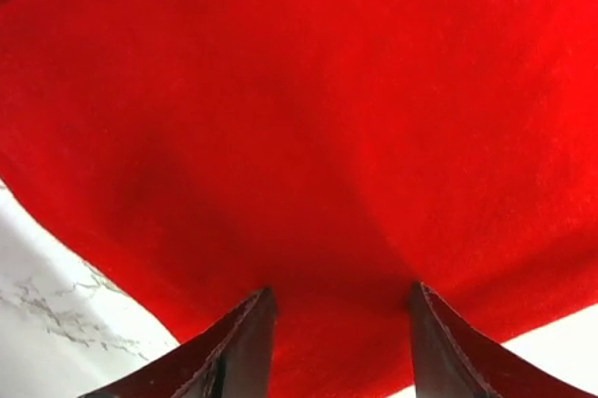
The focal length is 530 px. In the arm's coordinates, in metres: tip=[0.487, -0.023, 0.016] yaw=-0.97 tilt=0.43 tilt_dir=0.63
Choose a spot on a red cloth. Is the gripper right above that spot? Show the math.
Red cloth: pixel (332, 105)
Spot straight below the gripper: (339, 295)
Offset right in the picture ≈ -0.001 m
Offset up in the picture ≈ 0.054 m
Picture right, in the arm's axes = (cos(yaw), sin(yaw)) = (cos(-0.97), sin(-0.97)) = (0.565, -0.825)
Picture up, in the arm's axes = (-sin(yaw), cos(yaw)) = (0.825, 0.565)
Move = offset right × picture right + offset up × picture up = -0.001 × (0.565, -0.825) + 0.054 × (0.825, 0.565) = (0.044, 0.031) m
Goal = tip + move = (0.487, -0.023) + (0.044, 0.031) = (0.531, 0.008) m
Distance to move = √(0.044² + 0.031²) = 0.054 m
Lined up (within 0.02 m)? 0.054 ≥ 0.02, so no
